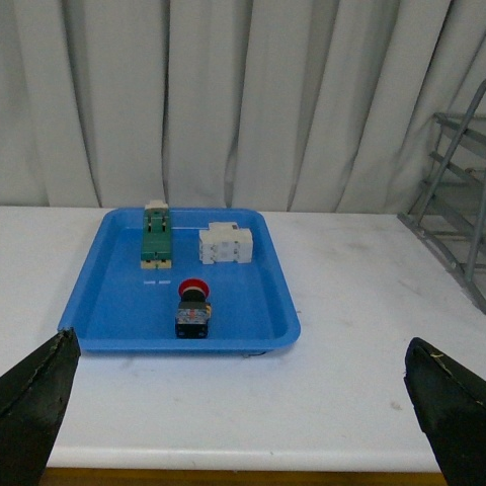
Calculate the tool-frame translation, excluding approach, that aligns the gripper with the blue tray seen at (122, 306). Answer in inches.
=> Left: 4.2 inches, down: 9.8 inches.
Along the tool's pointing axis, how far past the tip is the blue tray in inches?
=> About 13.0 inches.
